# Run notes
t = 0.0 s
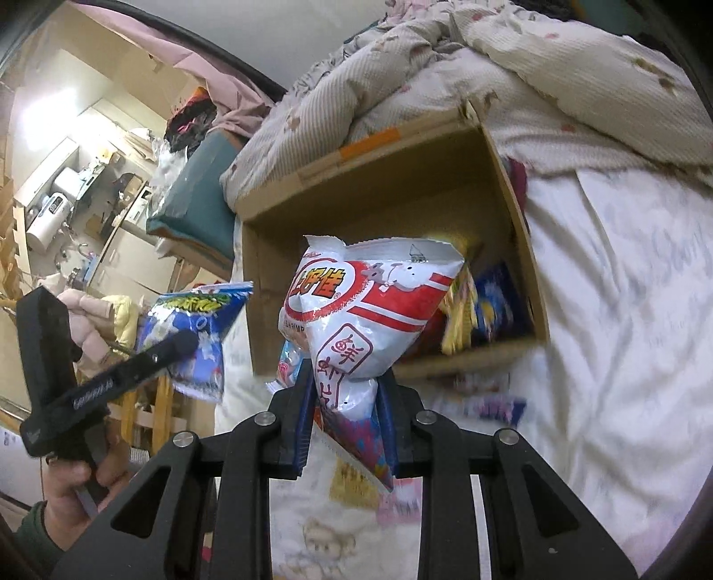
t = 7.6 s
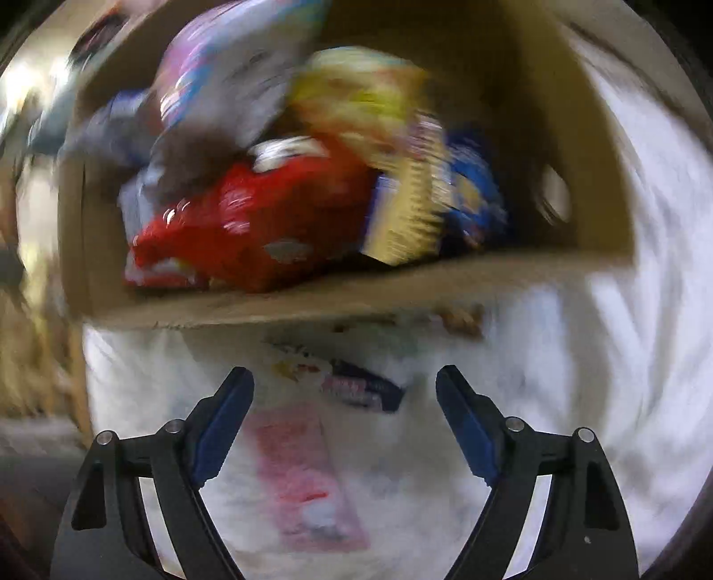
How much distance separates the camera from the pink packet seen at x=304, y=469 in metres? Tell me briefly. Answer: Approximately 0.146m.
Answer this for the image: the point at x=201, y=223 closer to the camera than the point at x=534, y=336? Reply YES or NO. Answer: YES
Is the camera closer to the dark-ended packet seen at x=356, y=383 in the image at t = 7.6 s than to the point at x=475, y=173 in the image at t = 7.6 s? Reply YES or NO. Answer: NO
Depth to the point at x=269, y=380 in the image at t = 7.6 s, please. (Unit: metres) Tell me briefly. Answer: Roughly 0.165m from the viewpoint.
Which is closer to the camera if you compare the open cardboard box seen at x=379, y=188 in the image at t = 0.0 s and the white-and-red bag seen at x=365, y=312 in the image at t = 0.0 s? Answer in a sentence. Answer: The white-and-red bag is the nearer one.
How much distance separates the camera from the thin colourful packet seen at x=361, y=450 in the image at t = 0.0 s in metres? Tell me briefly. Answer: Maybe 0.098m.
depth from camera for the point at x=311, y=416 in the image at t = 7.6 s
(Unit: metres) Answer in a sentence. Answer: The depth is 0.153m.
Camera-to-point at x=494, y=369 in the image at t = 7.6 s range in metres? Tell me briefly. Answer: About 0.127m from the camera.
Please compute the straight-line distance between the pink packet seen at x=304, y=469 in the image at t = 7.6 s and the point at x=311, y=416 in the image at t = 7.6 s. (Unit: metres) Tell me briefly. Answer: Roughly 0.037m in a straight line.
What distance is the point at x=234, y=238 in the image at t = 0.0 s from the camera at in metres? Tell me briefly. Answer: 0.656m.
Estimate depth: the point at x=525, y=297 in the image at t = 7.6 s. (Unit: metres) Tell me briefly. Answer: 0.128m from the camera.
